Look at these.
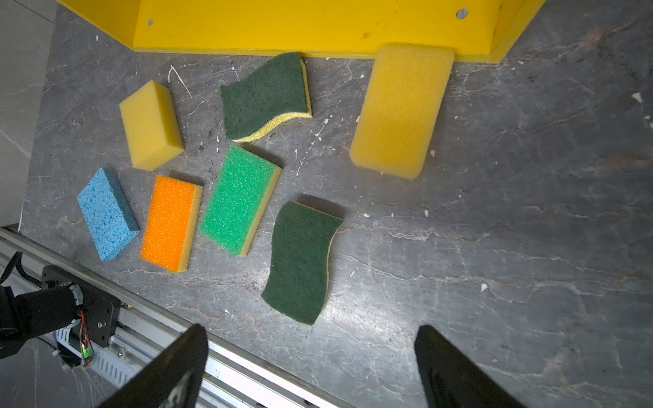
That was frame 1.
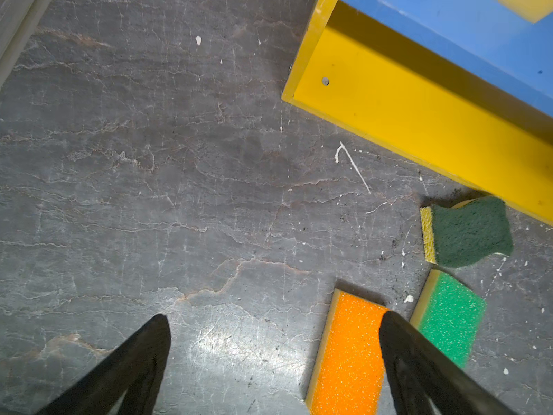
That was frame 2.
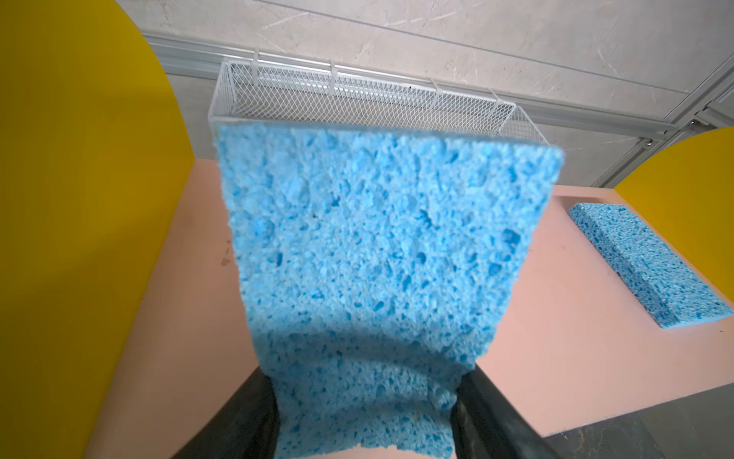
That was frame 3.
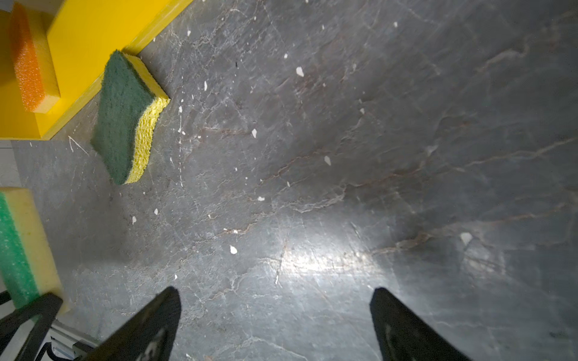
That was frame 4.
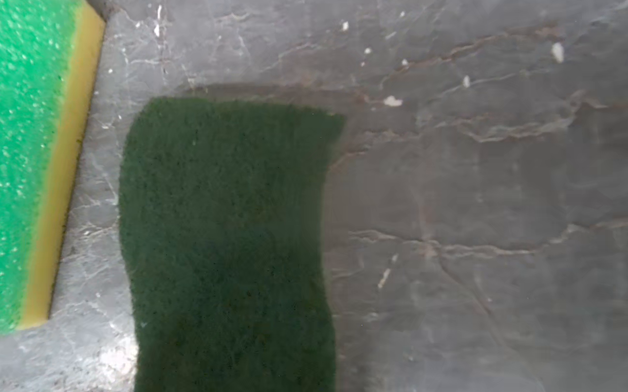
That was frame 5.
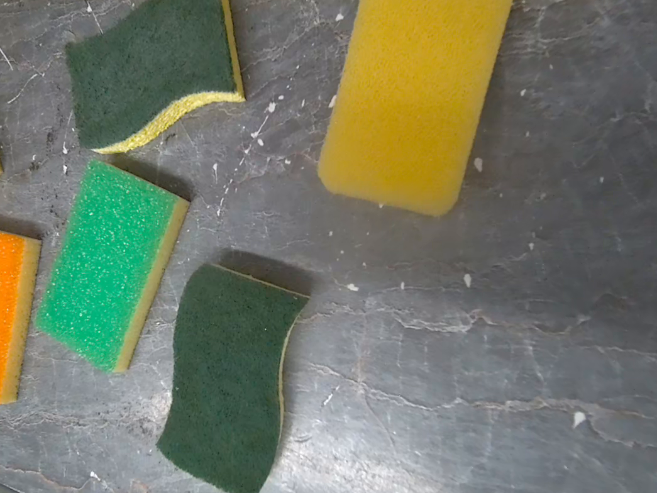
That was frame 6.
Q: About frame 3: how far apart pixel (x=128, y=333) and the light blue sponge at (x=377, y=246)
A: 14.5 centimeters.
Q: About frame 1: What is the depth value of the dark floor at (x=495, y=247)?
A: 21.0 centimeters.
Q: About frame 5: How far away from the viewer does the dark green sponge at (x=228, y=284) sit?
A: 9.9 centimeters.
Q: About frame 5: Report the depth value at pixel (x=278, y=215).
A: 10.2 centimeters.
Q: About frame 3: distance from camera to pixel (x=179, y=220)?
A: 17.1 centimeters.
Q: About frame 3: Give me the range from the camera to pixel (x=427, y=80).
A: 38.3 centimeters.
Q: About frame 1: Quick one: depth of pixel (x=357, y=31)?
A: 24.9 centimeters.
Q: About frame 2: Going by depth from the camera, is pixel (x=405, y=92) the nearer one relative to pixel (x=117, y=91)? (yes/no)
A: No.
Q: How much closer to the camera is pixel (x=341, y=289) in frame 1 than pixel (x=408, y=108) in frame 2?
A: 3.8 centimeters.
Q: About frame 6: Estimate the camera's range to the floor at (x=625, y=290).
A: 22.7 centimeters.
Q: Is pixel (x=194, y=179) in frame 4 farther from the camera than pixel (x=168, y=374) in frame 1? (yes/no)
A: Yes.
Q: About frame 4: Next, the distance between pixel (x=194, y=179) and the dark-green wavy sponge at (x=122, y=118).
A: 9.1 centimeters.
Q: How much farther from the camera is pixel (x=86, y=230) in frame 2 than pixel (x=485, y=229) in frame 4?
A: 12.9 centimeters.
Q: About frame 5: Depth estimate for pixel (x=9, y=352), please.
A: 10.8 centimeters.
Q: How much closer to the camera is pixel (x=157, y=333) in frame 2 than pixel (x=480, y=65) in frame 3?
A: 29.9 centimeters.
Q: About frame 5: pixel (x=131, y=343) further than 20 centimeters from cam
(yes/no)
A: No.
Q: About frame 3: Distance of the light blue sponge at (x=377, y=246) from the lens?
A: 5.9 centimeters.
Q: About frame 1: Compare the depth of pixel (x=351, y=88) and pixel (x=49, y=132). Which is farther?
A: Pixel (x=49, y=132).
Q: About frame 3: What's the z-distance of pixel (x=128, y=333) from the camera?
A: 12.6 centimeters.
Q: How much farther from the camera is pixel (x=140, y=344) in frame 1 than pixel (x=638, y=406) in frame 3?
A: 18.1 centimeters.
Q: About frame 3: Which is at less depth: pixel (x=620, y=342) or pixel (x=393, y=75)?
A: Pixel (x=620, y=342).
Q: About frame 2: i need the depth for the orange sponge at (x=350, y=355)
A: 24.9 centimeters.
